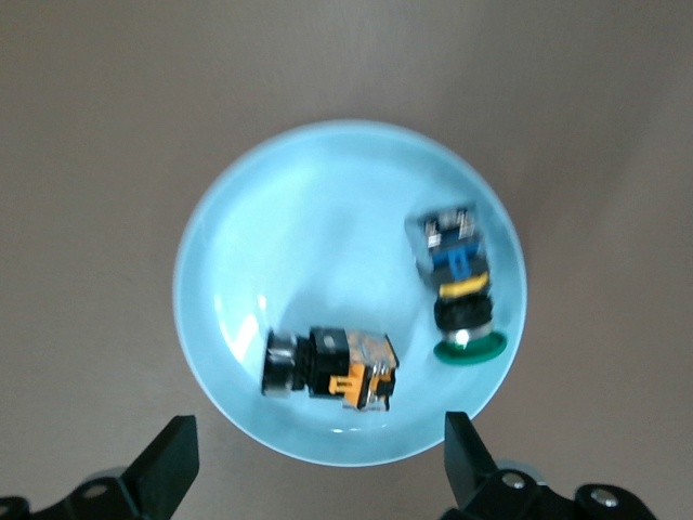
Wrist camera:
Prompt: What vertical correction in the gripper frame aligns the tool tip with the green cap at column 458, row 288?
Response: 4.7 cm up

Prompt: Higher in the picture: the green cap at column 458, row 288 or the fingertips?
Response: The green cap at column 458, row 288

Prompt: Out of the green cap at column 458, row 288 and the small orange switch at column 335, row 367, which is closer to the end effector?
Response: The small orange switch

